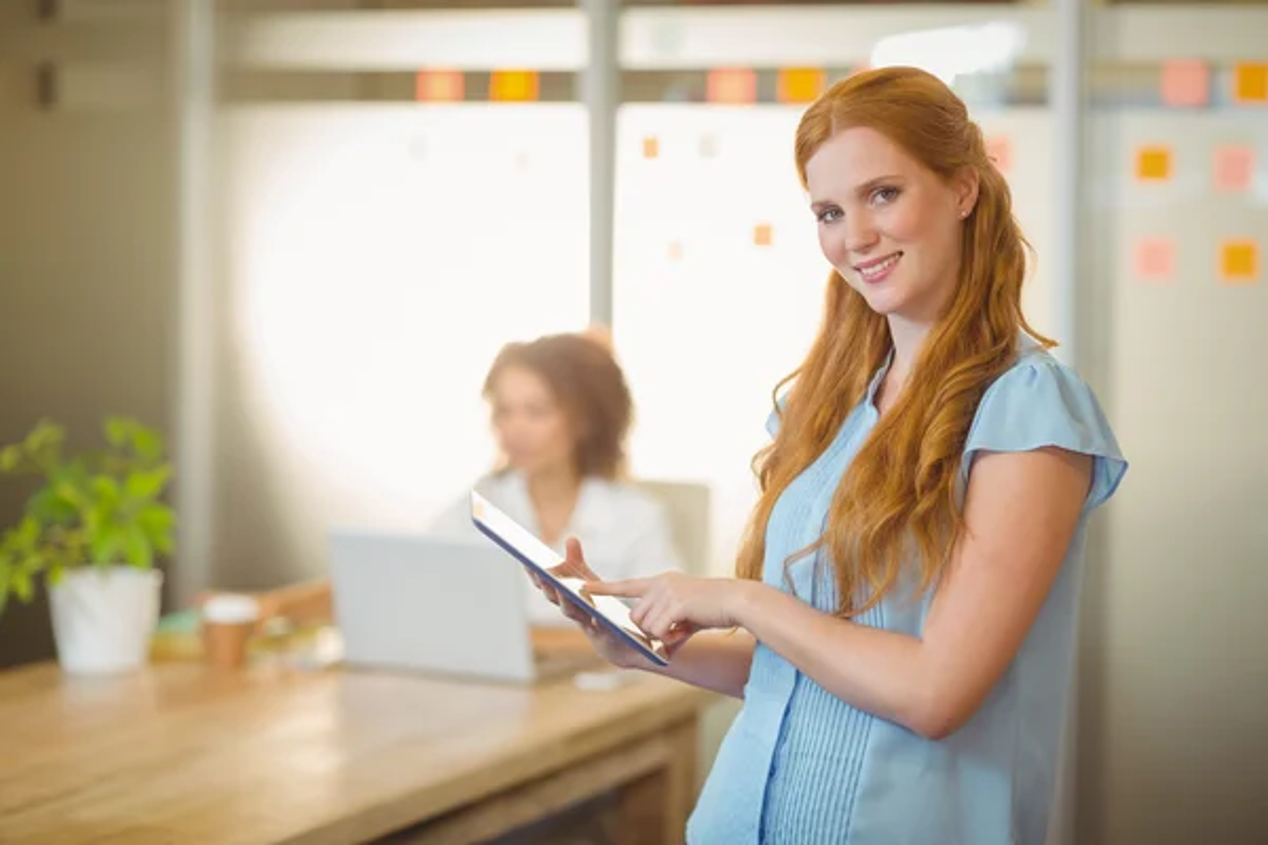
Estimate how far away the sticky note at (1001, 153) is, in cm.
418.8
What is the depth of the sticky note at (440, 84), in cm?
472.7
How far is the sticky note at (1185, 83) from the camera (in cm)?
404.7
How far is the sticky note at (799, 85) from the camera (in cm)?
439.8
